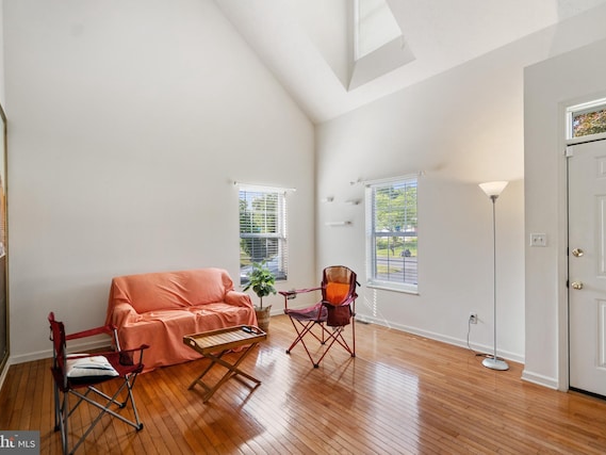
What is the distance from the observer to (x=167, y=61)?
447cm

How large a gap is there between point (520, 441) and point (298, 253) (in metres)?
3.93

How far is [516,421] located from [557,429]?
0.24 m

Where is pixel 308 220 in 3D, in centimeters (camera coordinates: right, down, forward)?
(9, -13, 579)

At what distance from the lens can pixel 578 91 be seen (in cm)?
270

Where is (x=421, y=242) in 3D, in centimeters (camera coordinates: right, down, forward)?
(149, 19, 427)

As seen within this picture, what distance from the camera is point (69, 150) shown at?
3.84 metres

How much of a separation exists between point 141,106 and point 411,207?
12.1ft

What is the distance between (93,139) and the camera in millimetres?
3976

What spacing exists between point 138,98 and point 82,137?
83cm

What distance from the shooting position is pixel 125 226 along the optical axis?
4161 millimetres

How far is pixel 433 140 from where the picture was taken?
410 centimetres

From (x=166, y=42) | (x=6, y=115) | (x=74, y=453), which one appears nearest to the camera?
(x=74, y=453)

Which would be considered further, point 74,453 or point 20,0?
point 20,0

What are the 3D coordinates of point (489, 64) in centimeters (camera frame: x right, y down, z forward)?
(197, -172, 357)

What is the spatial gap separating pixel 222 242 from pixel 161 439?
295 cm

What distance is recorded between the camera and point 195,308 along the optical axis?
4.08 meters

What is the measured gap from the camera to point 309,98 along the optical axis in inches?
214

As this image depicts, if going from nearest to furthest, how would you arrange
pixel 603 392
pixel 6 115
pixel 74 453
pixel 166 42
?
pixel 74 453
pixel 603 392
pixel 6 115
pixel 166 42

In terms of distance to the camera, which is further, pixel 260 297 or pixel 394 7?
pixel 260 297

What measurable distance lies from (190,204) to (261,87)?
7.09 ft

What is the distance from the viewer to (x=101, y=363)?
225cm

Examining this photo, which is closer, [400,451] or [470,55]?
[400,451]
